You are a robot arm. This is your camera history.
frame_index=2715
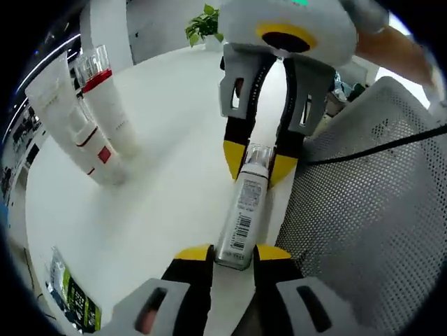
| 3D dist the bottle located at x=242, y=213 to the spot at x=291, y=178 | 8 cm |
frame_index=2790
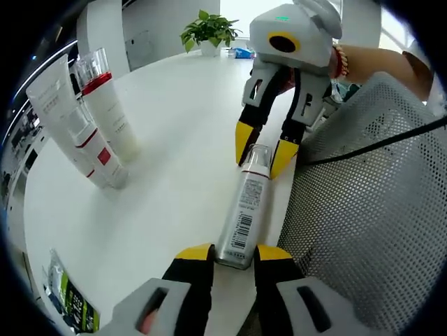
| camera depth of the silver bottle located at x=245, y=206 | 12 cm |
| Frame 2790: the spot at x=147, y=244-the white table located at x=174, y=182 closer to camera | The spot at x=147, y=244 |
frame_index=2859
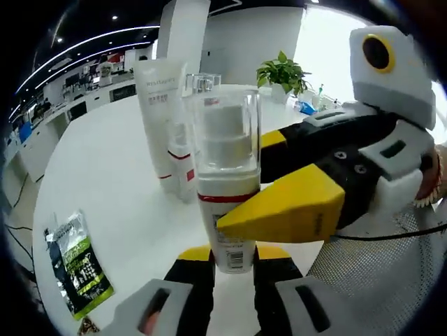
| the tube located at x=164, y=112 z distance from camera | 14 cm |
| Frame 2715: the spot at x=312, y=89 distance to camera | 8 cm |
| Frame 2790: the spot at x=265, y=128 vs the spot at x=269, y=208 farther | The spot at x=265, y=128 |
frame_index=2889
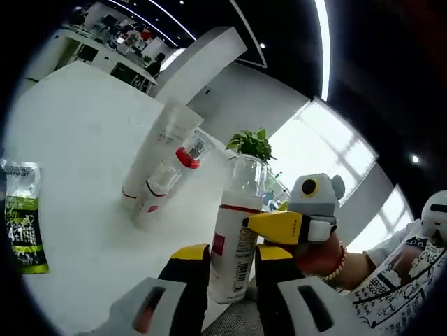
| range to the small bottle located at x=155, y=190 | 17 cm |
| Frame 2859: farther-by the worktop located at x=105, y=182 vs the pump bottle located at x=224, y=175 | 15 cm |
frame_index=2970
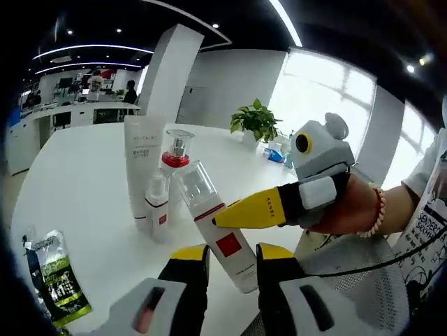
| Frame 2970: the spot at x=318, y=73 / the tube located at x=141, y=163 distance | 278 cm |
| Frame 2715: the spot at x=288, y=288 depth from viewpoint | 5 cm |
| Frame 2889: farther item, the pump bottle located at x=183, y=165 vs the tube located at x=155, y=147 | The pump bottle |
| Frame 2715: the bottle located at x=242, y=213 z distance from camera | 11 cm |
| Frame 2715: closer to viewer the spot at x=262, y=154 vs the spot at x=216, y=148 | The spot at x=262, y=154 |
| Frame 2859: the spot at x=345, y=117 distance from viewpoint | 7 cm |
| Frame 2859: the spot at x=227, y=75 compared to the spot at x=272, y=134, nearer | The spot at x=272, y=134 |
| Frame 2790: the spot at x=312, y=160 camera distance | 16 cm |
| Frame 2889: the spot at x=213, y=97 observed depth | 303 cm |
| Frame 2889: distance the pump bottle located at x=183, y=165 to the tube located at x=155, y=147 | 6 cm |
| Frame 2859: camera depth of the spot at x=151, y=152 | 17 cm |
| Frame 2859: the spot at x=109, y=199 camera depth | 18 cm |
